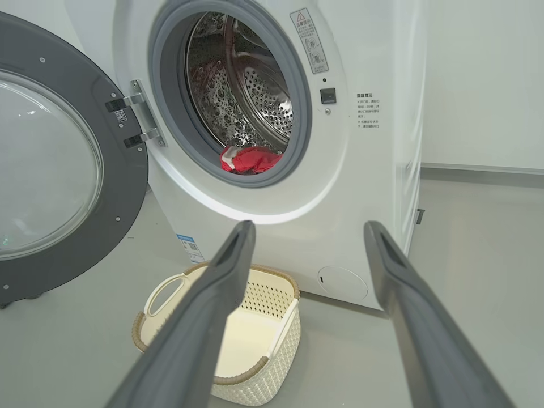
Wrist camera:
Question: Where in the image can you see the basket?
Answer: column 270, row 352

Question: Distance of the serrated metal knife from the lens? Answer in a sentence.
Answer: I don't see a serrated metal knife.

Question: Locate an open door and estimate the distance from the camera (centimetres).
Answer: column 123, row 187, 54.5 centimetres

